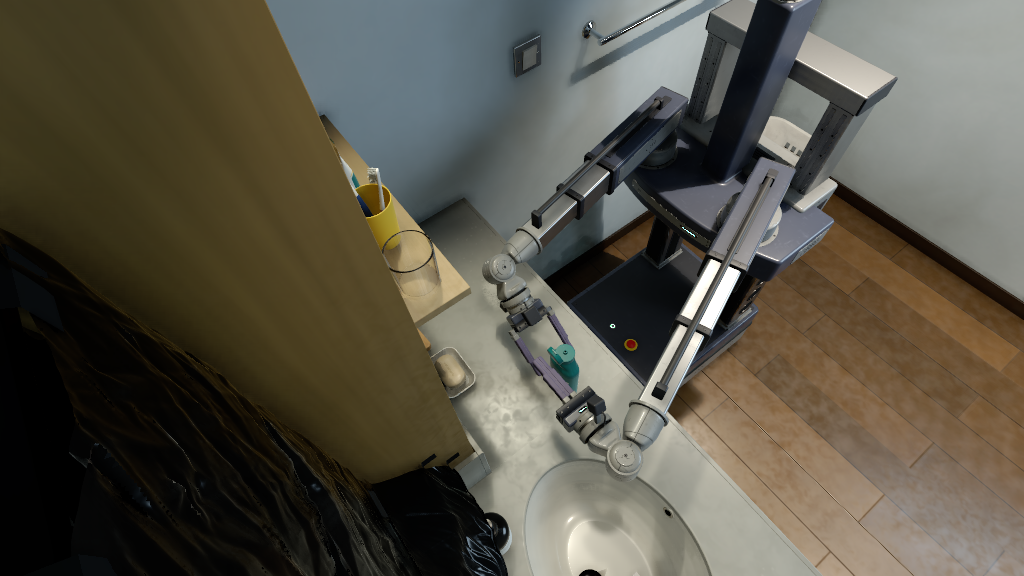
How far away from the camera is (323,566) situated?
1.187 feet

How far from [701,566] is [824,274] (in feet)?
5.641

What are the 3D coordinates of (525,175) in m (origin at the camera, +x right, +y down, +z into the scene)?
(0.044, -0.367, 1.712)

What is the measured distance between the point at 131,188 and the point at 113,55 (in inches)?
2.96

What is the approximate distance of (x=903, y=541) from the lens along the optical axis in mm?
1769

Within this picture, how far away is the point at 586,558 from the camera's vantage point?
122.2 centimetres

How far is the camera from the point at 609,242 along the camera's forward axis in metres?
2.457

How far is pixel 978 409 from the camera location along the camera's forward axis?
1.984 metres

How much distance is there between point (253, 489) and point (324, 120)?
37.30 inches

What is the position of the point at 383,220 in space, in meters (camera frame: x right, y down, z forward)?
(-0.207, -0.109, 0.846)

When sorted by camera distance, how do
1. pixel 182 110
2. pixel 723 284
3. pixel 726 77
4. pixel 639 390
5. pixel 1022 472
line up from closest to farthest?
pixel 182 110
pixel 723 284
pixel 639 390
pixel 726 77
pixel 1022 472

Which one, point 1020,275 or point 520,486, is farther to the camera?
point 1020,275

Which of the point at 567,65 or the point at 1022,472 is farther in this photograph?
the point at 1022,472

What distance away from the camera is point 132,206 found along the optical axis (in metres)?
0.300

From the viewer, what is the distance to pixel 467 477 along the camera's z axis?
1075 millimetres

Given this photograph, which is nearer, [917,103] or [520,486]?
[520,486]

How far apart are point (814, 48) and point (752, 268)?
1.680 feet

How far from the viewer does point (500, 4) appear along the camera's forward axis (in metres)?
1.205

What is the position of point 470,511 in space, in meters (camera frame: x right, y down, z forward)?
(-0.070, 0.379, 0.890)

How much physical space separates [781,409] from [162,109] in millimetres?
2212

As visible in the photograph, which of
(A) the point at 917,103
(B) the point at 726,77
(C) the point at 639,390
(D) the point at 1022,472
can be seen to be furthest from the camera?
(A) the point at 917,103

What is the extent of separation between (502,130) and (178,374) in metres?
1.289

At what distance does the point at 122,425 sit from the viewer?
239mm
